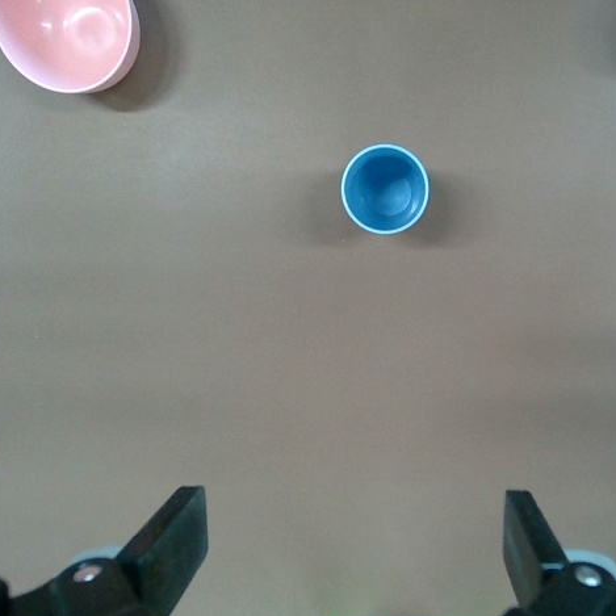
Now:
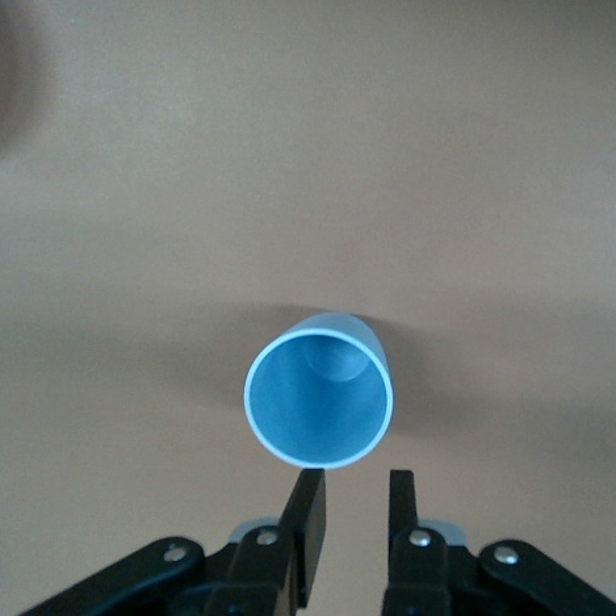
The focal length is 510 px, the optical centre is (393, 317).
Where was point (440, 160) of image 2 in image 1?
[436, 54]
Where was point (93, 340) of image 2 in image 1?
[231, 214]
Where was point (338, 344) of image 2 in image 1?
[388, 189]
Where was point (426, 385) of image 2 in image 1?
[450, 210]
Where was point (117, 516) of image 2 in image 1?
[258, 337]
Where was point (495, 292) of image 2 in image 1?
[487, 137]
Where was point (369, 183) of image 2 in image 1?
[393, 77]
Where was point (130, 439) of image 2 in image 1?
[261, 279]
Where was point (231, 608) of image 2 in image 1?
on the gripper
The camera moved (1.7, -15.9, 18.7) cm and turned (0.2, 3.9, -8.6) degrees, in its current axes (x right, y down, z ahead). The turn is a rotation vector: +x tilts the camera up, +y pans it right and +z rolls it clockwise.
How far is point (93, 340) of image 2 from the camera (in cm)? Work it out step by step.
Match in image 1: (231, 214)
Lens distortion: small
With the camera's turn undone = (231, 214) rotated by (-0.2, -3.9, 8.6) degrees = (210, 187)
Shift in y = 187 − 340 = -153 px
Pixels from centre = 187 − 317 = -130 px
Depth = (focal length × move down − pixels from centre × move ahead) ÷ shift = (510 × (-15.9) − (-130) × 18.7) ÷ (-153) = (-8109 − (-2431)) ÷ (-153) = -5678 ÷ (-153) = 37.1 cm
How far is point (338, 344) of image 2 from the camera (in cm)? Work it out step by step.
Match in image 1: (388, 189)
Lens distortion: small
With the camera's turn undone = (388, 189) rotated by (-0.2, -3.9, 8.6) degrees = (372, 189)
Shift in y = 189 − 344 = -155 px
Pixels from centre = 189 − 317 = -128 px
Depth = (focal length × move down − pixels from centre × move ahead) ÷ shift = (510 × (-15.9) − (-128) × 18.7) ÷ (-155) = (-8109 − (-2393.6)) ÷ (-155) = -5715.4 ÷ (-155) = 36.9 cm
